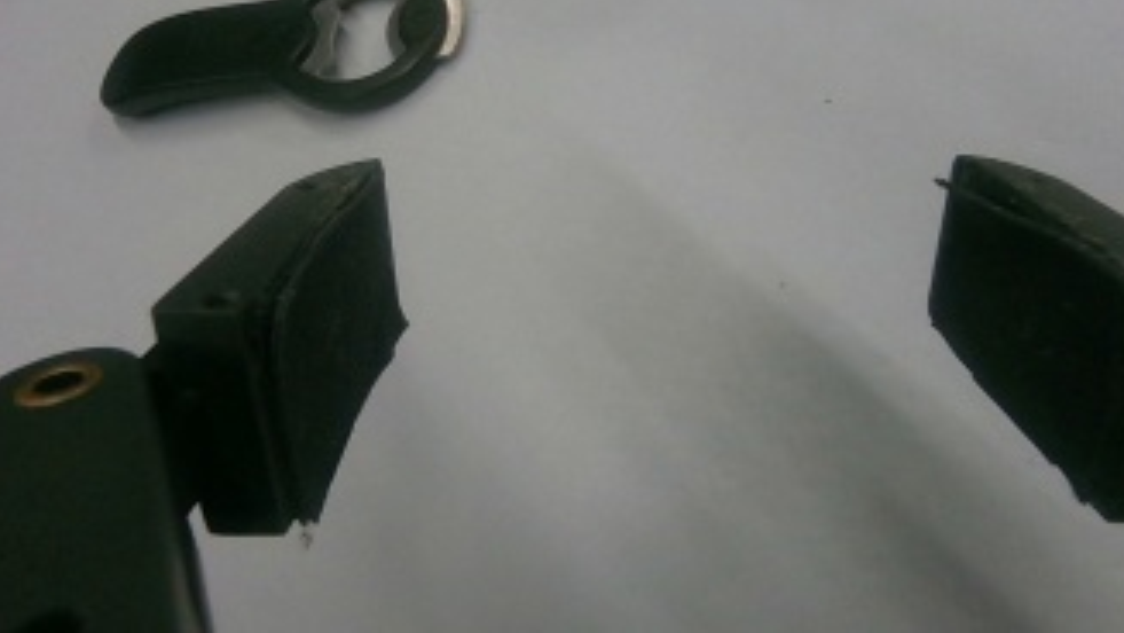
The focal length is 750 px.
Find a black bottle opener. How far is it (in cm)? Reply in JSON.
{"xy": [218, 53], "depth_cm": 18.6}
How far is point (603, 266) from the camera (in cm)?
14.9
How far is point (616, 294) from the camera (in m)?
0.145
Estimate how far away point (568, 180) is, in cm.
16.0
